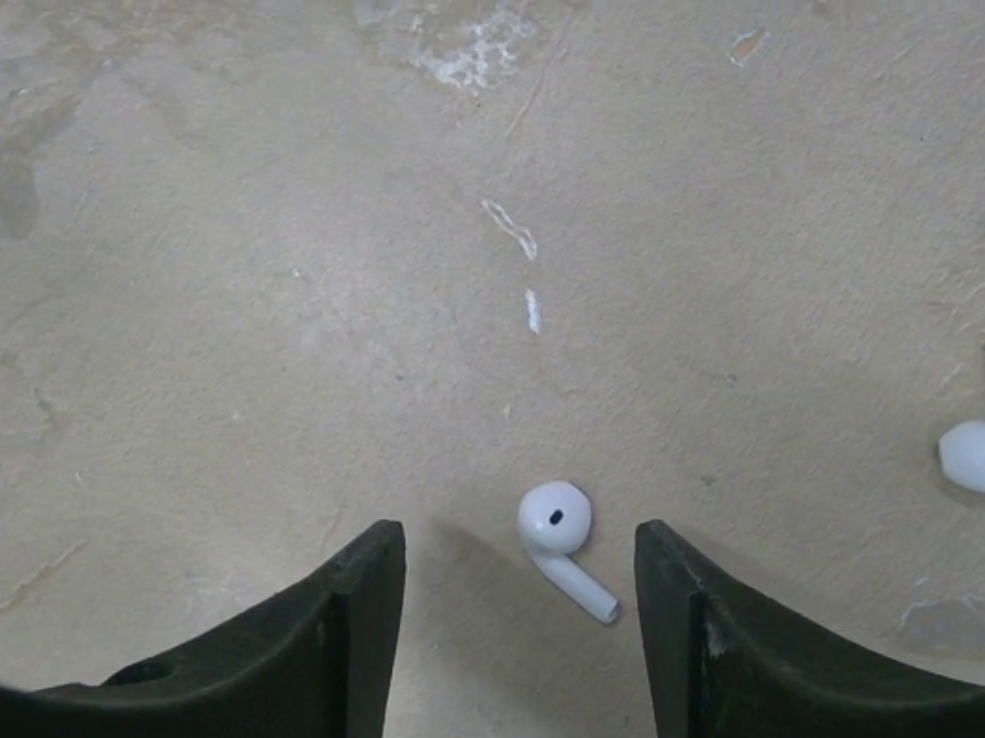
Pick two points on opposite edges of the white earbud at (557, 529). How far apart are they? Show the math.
Physical size ≈ 2.7 cm
Edge pixels: (545, 485), (578, 602)
Apparent size = √((578 - 545)² + (602 - 485)²) = 122 px
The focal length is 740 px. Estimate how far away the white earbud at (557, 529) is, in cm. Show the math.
Depth = focal length · physical size / apparent size = 740 · 2.7 / 122 = 16.4 cm
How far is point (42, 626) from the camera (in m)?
0.177
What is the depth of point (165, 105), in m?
0.169
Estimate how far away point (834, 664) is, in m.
0.077
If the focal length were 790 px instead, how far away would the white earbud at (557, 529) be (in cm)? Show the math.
Depth = focal length · physical size / apparent size = 790 · 2.7 / 122 = 17.5 cm
